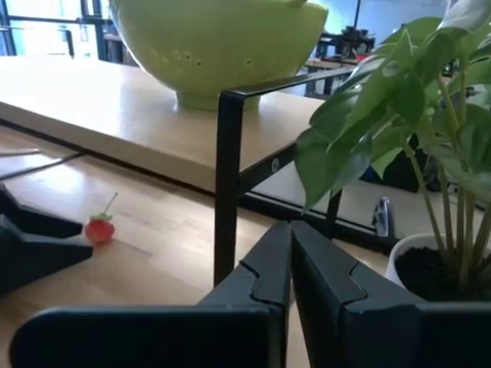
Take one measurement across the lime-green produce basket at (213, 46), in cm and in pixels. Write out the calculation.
True span ~ 11.1 cm
Edge pixels: (132, 55), (308, 55)
Span in the image = 308 - 132 = 176 px
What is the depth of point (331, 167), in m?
0.154
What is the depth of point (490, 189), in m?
0.110
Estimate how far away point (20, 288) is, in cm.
26.3
